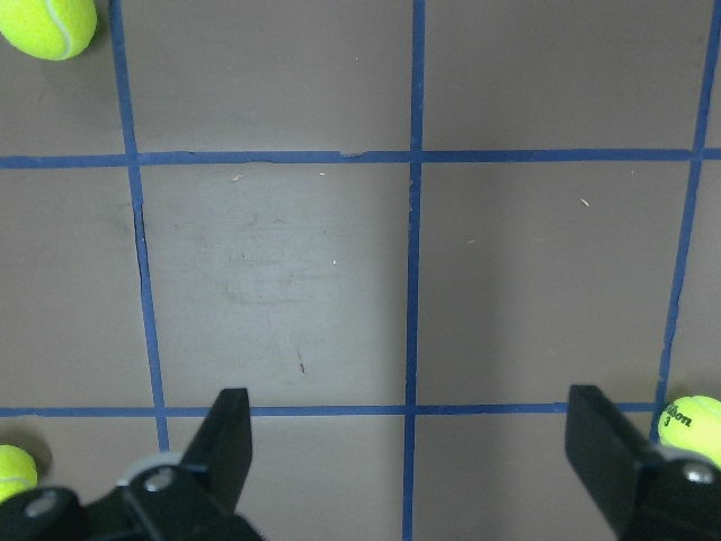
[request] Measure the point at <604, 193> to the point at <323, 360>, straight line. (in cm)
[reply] 29 centimeters
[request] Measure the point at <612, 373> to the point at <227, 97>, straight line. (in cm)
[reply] 43 centimeters
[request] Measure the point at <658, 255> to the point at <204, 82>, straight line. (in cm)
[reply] 42 centimeters
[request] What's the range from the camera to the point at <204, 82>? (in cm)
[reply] 43 centimeters
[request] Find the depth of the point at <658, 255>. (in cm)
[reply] 47 centimeters
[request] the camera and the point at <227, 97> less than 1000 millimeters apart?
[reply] Yes
